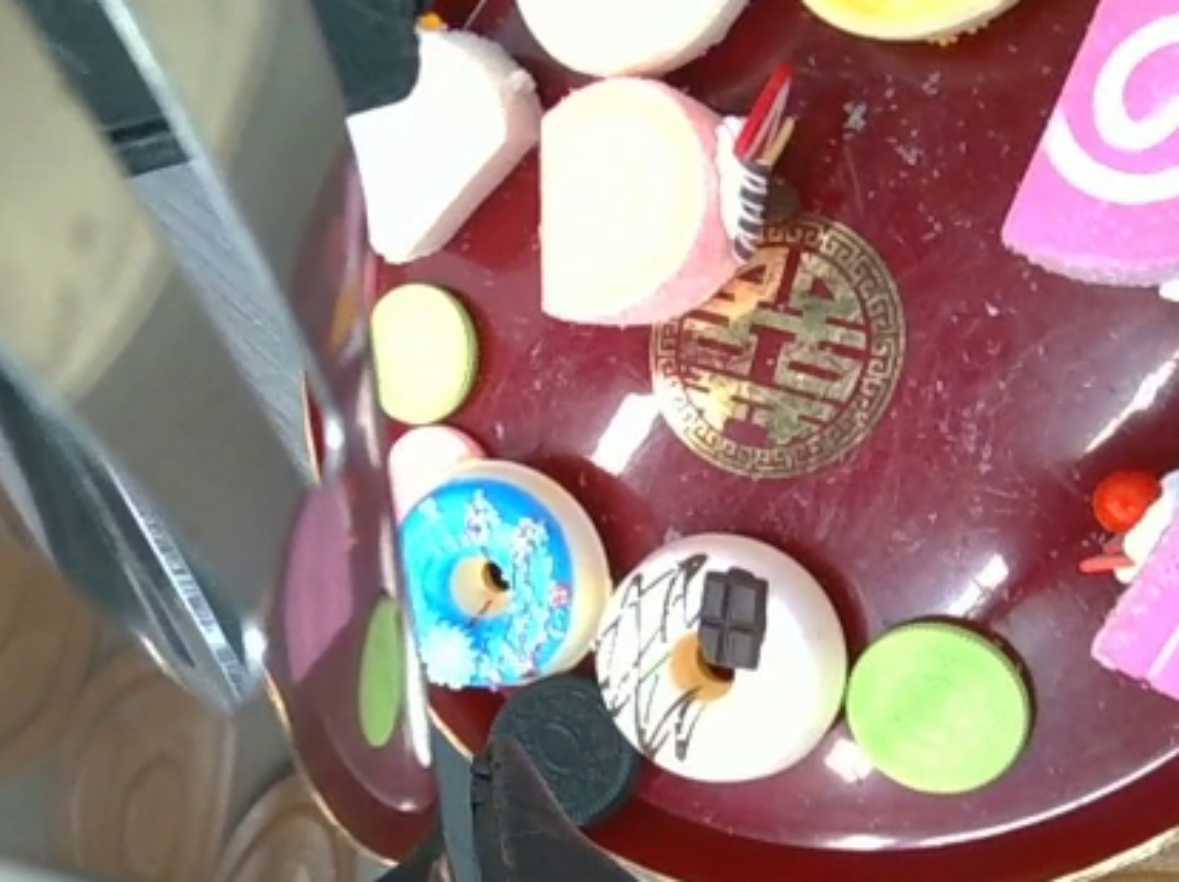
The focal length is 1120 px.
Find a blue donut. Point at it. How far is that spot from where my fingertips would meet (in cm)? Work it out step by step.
Where the fingertips would meet: at (441, 731), depth ≈ 14.9 cm
Blue donut: at (474, 524), depth ≈ 31.7 cm
Ahead = object depth − fingertip depth = 31.7 − 14.9 = 16.8 cm
Right of the fingertips ≈ 0.6 cm
Down from the fingertips ≈ -3.8 cm
Total distance = √(ahead² + right² + down²) = √(16.8² + 0.6² + (-3.8)²) = 17.2 cm
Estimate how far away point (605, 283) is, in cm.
28.3
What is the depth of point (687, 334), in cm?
30.9
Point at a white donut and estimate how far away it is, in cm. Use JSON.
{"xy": [639, 12], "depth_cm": 27.2}
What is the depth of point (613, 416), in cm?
32.7
